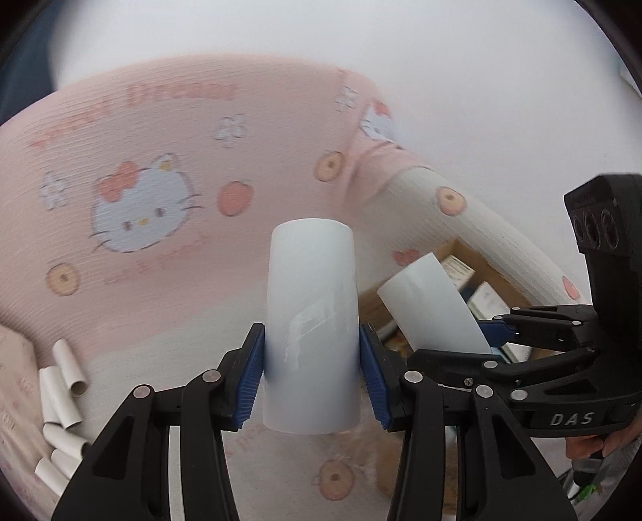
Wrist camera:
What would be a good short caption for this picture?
Gripper holding a white cylinder
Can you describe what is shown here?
A black gripper with blue pads holds a glossy white cylinder over pink and cream cartoon-print fabric, with small white tubes on the left and another gripper holding a white object on the right.
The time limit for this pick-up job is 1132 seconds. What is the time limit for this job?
The time limit is 1132 seconds.
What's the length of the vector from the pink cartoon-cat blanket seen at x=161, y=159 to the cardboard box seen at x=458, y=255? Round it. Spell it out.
Fifty-one centimetres
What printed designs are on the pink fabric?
Cartoon cat faces, strawberries, flowers and ring shapes
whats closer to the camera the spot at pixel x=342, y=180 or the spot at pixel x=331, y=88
The spot at pixel x=331, y=88
